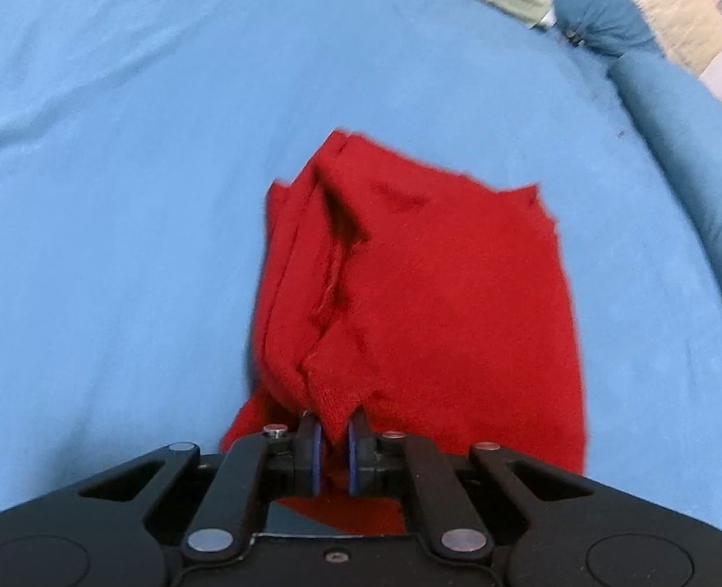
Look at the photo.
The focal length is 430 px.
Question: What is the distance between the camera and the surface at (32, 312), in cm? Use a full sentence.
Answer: The distance between the lens and the surface at (32, 312) is 16.6 centimetres.

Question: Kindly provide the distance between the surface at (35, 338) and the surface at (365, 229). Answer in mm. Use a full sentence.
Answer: The real-world distance between the surface at (35, 338) and the surface at (365, 229) is approximately 177 millimetres.

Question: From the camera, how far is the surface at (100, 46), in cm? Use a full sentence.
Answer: The z-distance from the camera to the surface at (100, 46) is 27.1 centimetres.

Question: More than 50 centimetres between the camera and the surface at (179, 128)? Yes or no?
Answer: No

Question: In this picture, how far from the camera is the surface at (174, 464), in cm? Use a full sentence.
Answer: The estimated depth of the surface at (174, 464) from the camera is 8.3 centimetres.

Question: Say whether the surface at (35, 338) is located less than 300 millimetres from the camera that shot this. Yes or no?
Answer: Yes

